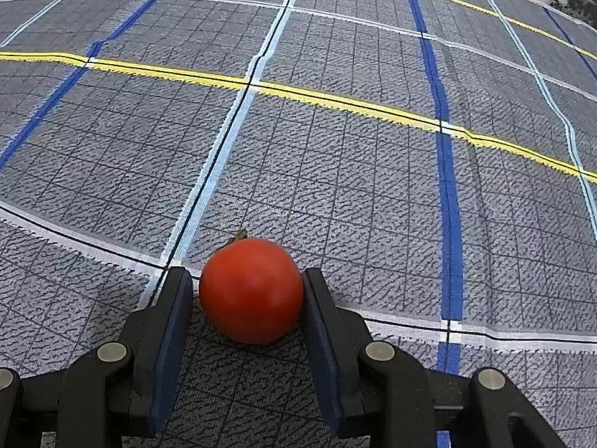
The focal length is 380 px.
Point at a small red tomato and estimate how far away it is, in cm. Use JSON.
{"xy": [251, 291], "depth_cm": 10.0}
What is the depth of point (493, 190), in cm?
15.4
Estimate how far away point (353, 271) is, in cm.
13.1
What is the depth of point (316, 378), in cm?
8.3
